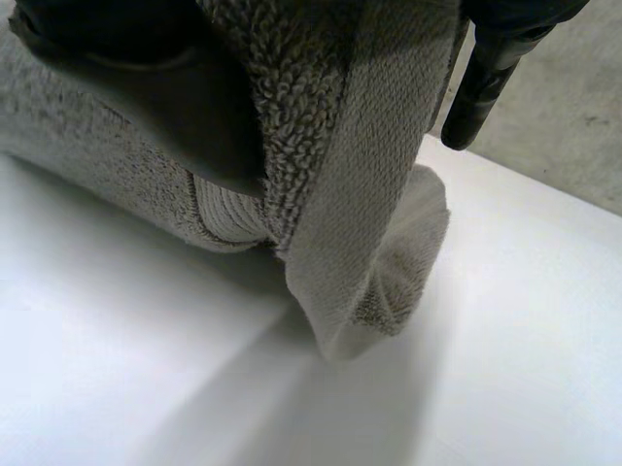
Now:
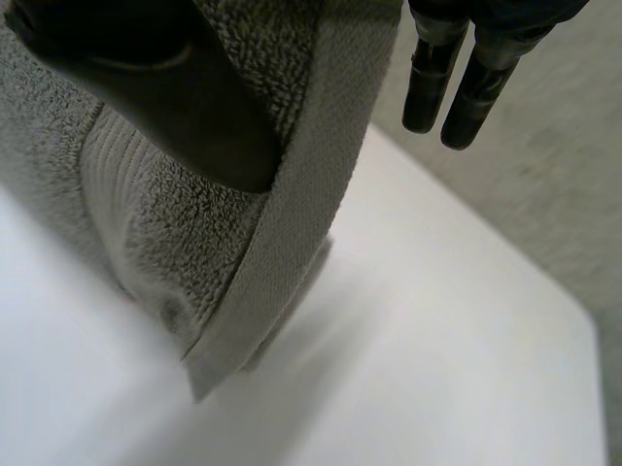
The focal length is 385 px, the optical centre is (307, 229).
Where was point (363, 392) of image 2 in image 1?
[538, 404]
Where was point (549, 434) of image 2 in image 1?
out of view
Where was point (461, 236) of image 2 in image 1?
[542, 207]
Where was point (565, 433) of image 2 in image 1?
out of view
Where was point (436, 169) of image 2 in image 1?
[484, 148]
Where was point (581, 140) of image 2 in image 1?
out of view
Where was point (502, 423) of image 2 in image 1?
out of view
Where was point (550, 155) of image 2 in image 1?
[615, 95]
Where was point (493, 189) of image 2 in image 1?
[556, 152]
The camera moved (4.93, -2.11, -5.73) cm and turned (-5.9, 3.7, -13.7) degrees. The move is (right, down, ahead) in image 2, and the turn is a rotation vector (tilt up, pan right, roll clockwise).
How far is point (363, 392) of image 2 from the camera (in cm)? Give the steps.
Match in image 1: (538, 404)
Lens distortion: small
With the camera's turn undone = (538, 404) rotated by (5.9, -3.7, 13.7) degrees = (457, 396)
Disparity in x = 457 - 363 = 94 px
Pixels from centre = 457 - 307 = 150 px
Depth = (focal length · move right - pixels from centre · move ahead) / disparity = (385 · 4.93 - 150 · (-5.73)) / 94 = (1898.05 - (-859.5)) / 94 = 2757.55 / 94 = 29.3 cm
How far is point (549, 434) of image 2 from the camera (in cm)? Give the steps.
Match in image 1: out of view, so can't triangulate
Depth by eye ≈ 36.1 cm
